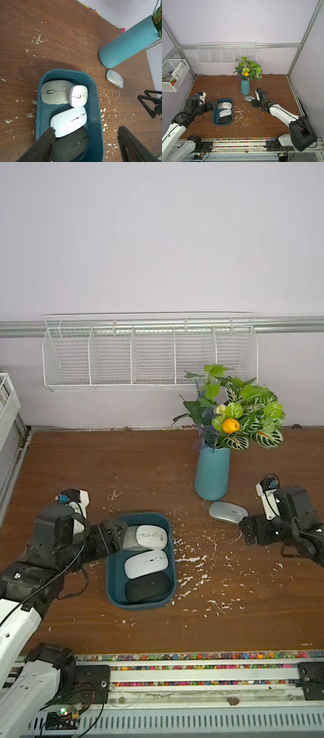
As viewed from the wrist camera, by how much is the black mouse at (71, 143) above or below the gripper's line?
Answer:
15.4 centimeters down
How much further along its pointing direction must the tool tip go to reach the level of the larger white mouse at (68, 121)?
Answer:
~10.6 centimeters
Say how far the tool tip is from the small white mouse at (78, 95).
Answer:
~14.9 centimeters
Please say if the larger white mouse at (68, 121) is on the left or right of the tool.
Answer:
Left
